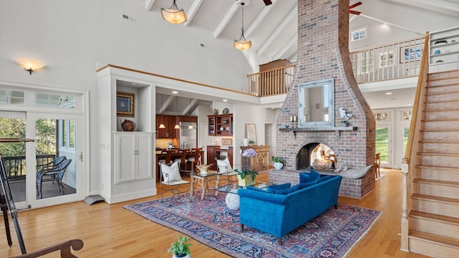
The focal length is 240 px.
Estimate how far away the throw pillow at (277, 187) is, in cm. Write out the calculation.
Edge pixels: (266, 189), (291, 185)
Real size ≈ 35.5 cm
Size in pixels = √((291 - 266)² + (189 - 185)²) = 25 px
Depth = focal length × real size / size in pixels = 240 × 35.5 / 25 = 340.8 cm
